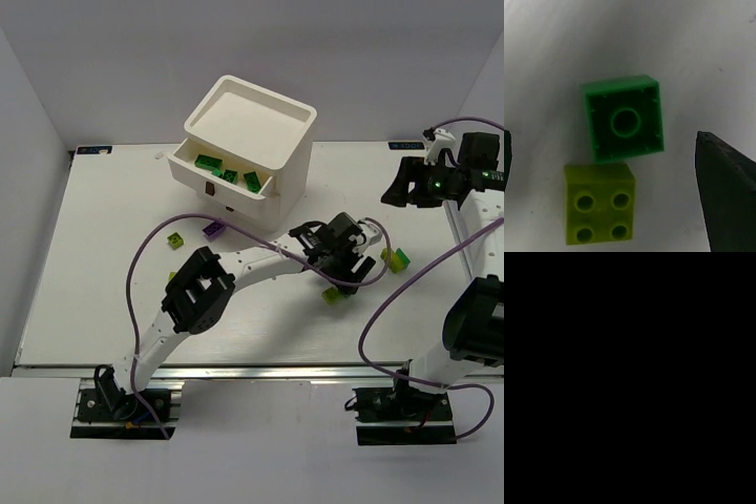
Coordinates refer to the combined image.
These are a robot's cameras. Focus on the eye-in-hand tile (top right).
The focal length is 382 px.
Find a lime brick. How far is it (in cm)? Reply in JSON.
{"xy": [599, 202], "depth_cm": 16.9}
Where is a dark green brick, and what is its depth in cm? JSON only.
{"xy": [622, 118], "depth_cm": 16.3}
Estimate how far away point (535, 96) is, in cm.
17.2
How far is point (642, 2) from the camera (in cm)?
17.2
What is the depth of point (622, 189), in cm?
16.9
